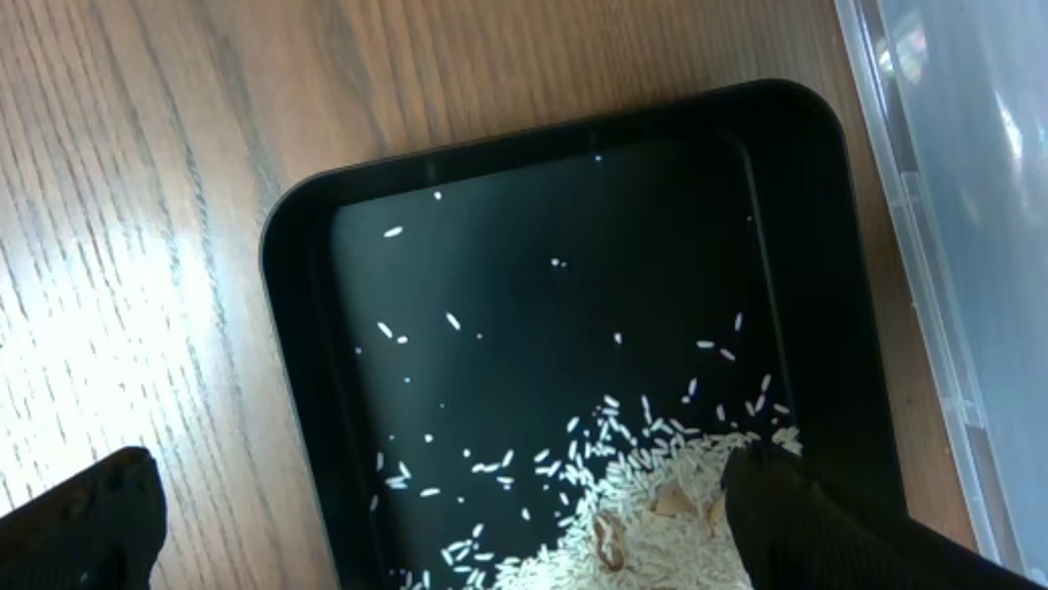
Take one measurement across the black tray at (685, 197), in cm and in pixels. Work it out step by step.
True size: about 19.0 cm
Edges: (294, 394), (868, 289)
Size in pixels = sqrt((868 - 294)^2 + (394 - 289)^2) = 584 px
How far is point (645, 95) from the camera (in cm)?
24.6
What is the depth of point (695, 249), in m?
0.247
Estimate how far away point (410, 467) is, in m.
0.242
